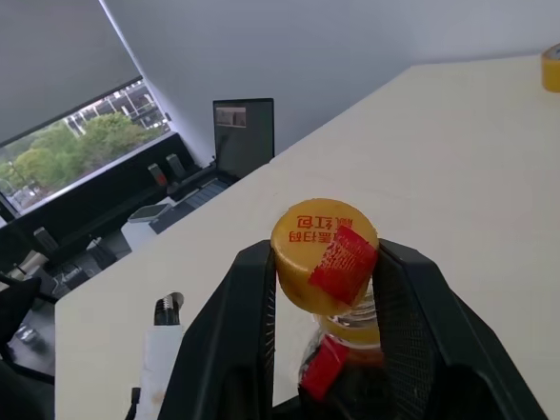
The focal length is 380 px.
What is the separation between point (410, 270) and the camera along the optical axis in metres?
0.08

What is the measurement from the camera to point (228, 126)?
3.078 feet

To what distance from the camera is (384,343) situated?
0.278 feet

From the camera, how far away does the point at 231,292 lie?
7.2cm

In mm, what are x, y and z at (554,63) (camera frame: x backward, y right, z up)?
(-438, 325, 173)

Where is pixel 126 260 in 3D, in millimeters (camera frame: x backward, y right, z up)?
(-562, -230, -76)

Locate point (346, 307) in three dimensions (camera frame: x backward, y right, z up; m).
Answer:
(-0.090, 0.016, -0.023)

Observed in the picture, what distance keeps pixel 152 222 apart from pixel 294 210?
3.005ft

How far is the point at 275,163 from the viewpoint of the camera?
0.65 m

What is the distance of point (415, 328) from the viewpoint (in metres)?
0.07

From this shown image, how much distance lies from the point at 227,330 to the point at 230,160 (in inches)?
35.50

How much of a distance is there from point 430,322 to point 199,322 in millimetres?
41

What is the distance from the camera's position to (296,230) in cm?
9.3

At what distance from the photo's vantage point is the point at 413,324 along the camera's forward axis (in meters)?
0.07

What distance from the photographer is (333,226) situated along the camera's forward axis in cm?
9.3
